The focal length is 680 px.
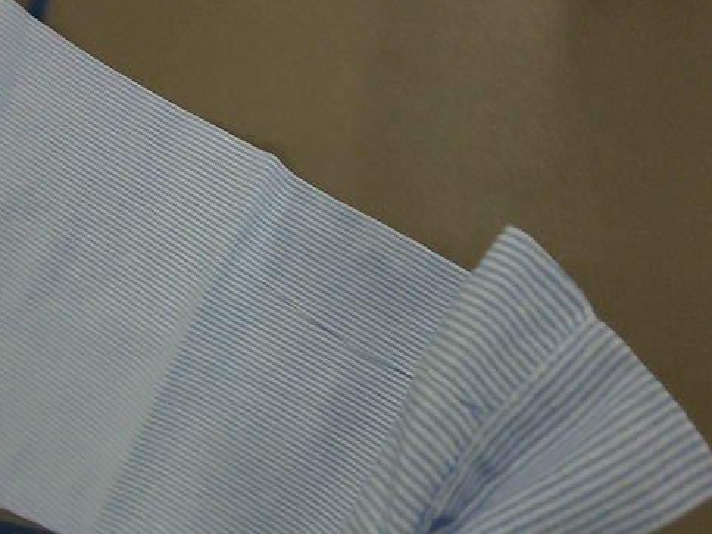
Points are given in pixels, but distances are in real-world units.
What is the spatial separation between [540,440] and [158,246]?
0.652 ft

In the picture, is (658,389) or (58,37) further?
(58,37)

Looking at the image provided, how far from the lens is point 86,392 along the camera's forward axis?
0.286 meters

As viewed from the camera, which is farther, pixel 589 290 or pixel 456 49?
pixel 456 49

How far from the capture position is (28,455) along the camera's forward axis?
0.927 feet

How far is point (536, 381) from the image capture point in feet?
0.493

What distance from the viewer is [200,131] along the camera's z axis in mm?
303

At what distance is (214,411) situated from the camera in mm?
280

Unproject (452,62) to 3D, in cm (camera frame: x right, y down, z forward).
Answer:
(4.2, -8.9, 30.0)

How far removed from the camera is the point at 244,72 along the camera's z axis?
1.006 ft

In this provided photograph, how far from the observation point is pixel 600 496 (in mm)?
140

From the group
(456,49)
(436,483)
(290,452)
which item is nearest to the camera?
(436,483)

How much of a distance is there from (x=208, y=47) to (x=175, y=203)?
0.074m

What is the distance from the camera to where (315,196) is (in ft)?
0.964

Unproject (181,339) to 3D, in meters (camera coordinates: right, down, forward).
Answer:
(-0.074, 0.031, 0.287)

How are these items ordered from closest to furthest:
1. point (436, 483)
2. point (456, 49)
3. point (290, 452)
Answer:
1. point (436, 483)
2. point (290, 452)
3. point (456, 49)

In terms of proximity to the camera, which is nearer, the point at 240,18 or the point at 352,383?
the point at 352,383

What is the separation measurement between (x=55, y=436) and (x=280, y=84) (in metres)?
0.181

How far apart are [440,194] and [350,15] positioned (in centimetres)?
9.3

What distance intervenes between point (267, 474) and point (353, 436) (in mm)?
38

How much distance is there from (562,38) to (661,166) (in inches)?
2.73

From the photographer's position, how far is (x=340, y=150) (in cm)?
29.7

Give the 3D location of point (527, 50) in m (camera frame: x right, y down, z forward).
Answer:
(0.074, -0.094, 0.298)
